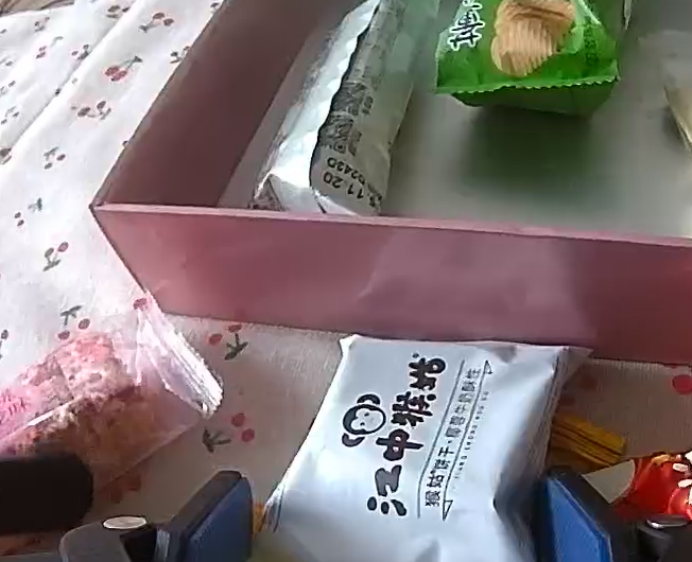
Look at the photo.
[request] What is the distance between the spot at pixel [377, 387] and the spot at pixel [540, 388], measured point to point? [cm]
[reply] 3.3 cm
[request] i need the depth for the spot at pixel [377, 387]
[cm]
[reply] 15.9 cm
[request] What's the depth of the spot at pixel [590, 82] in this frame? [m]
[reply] 0.215 m
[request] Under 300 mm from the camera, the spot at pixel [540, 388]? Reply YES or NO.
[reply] YES
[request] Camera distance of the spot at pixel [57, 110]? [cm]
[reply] 33.0 cm
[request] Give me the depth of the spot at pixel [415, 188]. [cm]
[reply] 24.4 cm
